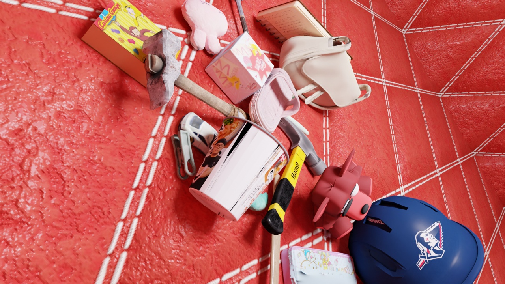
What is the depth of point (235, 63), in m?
0.684
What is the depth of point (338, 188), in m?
0.674
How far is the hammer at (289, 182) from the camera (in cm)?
71.5
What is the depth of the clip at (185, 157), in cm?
56.2
